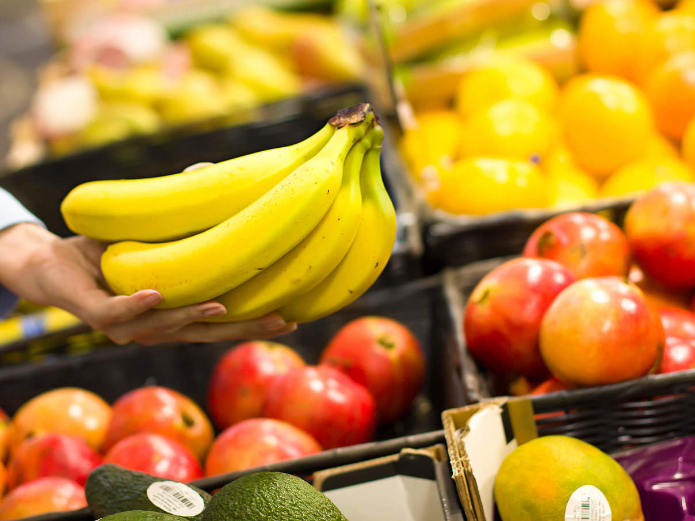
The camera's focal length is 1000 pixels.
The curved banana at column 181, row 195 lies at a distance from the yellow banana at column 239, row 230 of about 53 millimetres.
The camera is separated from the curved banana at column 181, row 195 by 639 millimetres.
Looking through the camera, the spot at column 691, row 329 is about 768 millimetres away.
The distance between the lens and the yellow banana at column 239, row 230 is 613 millimetres.
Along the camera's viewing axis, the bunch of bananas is 610 millimetres out.
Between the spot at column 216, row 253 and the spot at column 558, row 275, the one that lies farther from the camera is the spot at column 558, row 275.
